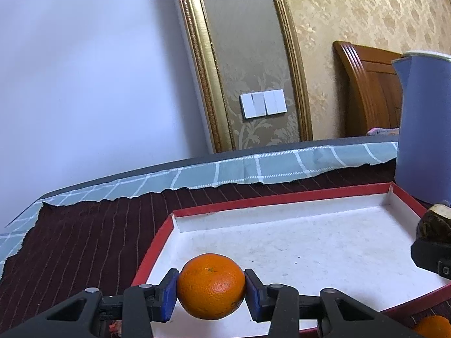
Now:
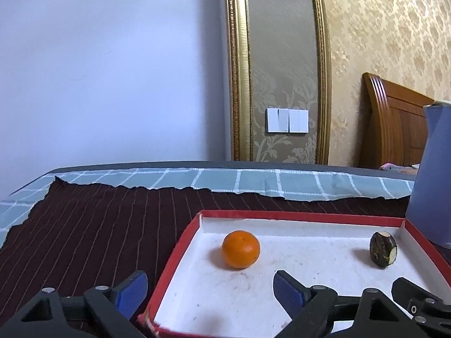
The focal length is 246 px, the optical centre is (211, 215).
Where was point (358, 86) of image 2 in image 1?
[330, 56]
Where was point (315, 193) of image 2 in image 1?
[297, 172]
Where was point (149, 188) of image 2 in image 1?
[130, 197]
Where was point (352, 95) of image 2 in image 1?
[326, 66]
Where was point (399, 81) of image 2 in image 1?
[372, 44]
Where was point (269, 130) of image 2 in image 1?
[247, 116]
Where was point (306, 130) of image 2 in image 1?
[284, 109]
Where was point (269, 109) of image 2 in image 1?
[243, 95]
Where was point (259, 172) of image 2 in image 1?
[237, 161]
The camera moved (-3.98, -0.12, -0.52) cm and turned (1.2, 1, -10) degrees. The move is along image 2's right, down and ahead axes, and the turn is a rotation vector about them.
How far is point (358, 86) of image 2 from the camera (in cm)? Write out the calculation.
Same point in image 1: (330, 56)
Lens distortion: too large to triangulate
Depth ~ 83.2 cm
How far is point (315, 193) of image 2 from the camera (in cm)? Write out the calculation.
Same point in image 1: (297, 172)
Lens distortion: too large to triangulate
Depth ~ 45.7 cm
